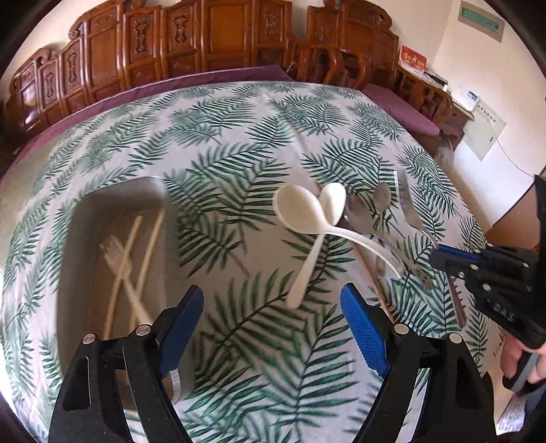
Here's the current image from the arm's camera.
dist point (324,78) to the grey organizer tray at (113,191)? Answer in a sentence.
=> The direct distance between point (324,78) and the grey organizer tray at (113,191) works out to 783 millimeters.
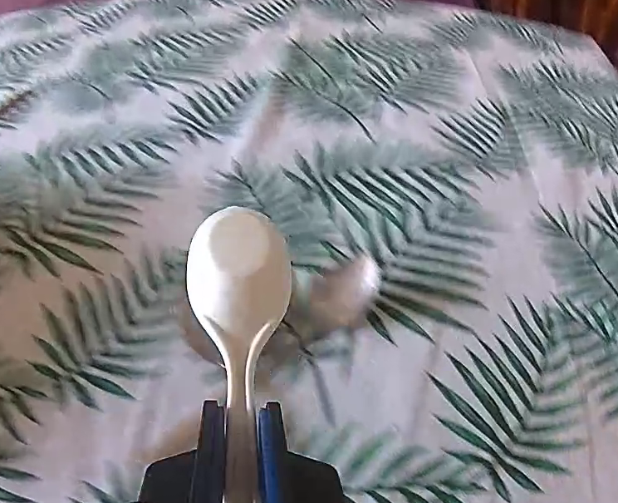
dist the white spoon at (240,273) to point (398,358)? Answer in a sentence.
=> The direct distance between the white spoon at (240,273) and point (398,358) works out to 119 millimeters.
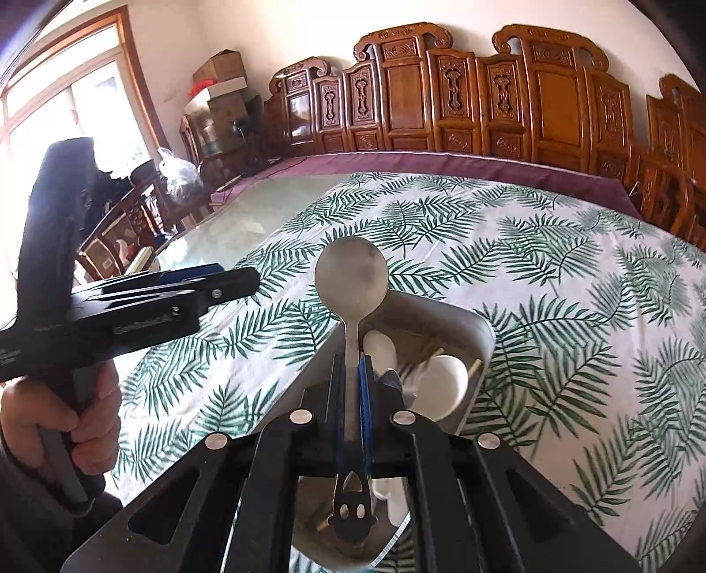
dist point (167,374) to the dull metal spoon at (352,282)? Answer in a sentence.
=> The direct distance between point (167,374) and the dull metal spoon at (352,282) works out to 313 millimeters.
